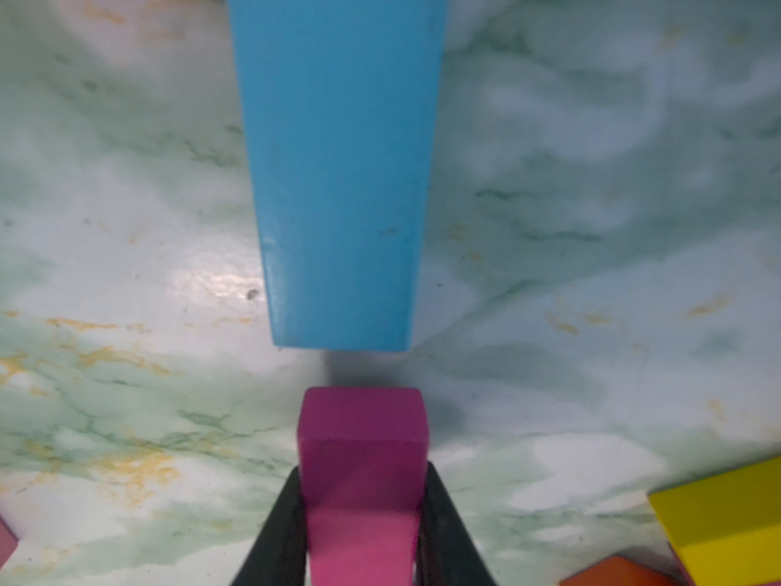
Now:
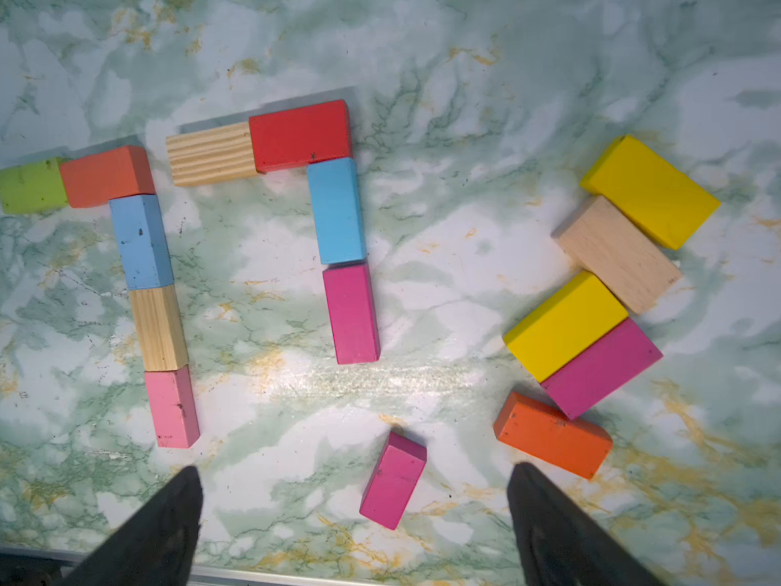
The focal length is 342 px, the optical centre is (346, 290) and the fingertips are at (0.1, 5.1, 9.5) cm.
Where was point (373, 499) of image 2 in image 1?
out of view
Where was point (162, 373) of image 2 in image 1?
out of view
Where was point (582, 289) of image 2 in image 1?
out of view
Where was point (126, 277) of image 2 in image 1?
out of view
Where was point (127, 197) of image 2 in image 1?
out of view
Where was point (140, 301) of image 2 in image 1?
out of view
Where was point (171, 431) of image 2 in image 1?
out of view
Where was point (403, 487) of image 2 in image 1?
out of view
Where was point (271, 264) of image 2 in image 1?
[121, 290]
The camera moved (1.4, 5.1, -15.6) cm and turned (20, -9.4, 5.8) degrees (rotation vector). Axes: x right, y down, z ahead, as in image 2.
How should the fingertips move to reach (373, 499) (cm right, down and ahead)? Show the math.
Match in image 1: out of view, so can't triangulate
Depth by eye: about 24.1 cm
Right of the camera: about 1.9 cm
Down from the camera: about 13.8 cm
From the fingertips = (right, down, depth) - fingertips = (1.9, 13.8, 24.1) - (0.1, 5.1, 9.5) = (1.8, 8.7, 14.6) cm
Would the fingertips close on that exact spot? no
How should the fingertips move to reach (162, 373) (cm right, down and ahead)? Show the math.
Match in image 1: out of view, so can't triangulate
Depth by eye: about 25.6 cm
Right of the camera: about -13.9 cm
Down from the camera: about 5.8 cm
From the fingertips = (right, down, depth) - fingertips = (-13.9, 5.8, 25.6) - (0.1, 5.1, 9.5) = (-14.0, 0.7, 16.1) cm
Would the fingertips close on that exact spot? no
